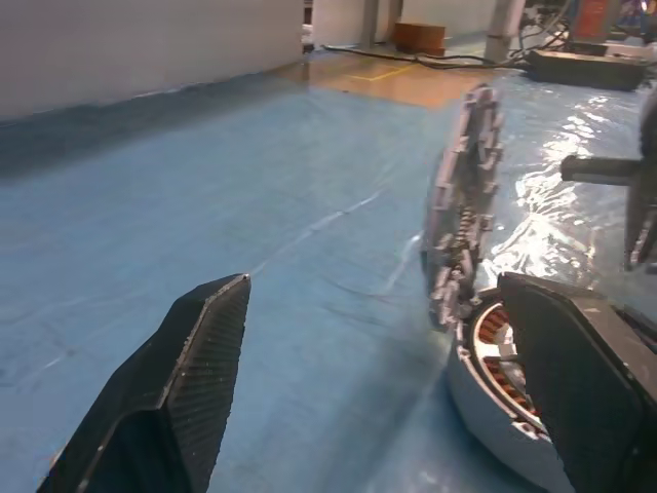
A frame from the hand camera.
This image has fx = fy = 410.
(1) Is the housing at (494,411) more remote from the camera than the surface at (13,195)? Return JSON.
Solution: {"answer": false}
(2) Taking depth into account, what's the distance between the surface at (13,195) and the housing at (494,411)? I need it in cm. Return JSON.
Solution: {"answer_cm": 36}
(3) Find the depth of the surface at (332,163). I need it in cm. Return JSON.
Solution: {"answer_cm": 39}
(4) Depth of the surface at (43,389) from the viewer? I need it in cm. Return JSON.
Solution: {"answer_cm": 16}
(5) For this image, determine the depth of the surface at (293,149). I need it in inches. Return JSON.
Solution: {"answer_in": 16}
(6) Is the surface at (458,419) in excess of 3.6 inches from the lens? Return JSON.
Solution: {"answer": true}
